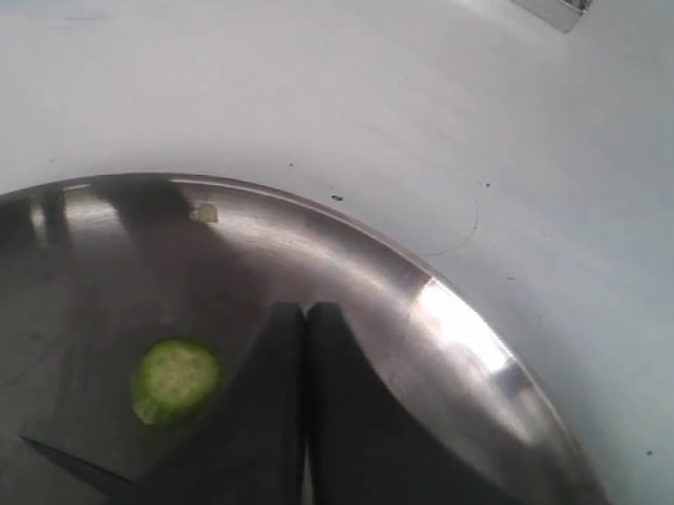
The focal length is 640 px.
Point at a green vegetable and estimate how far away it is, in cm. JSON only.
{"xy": [178, 373], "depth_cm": 18.9}
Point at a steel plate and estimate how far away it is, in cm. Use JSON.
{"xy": [29, 298], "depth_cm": 19.9}
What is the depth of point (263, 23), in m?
0.313
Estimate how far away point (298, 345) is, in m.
0.097
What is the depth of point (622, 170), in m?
0.328
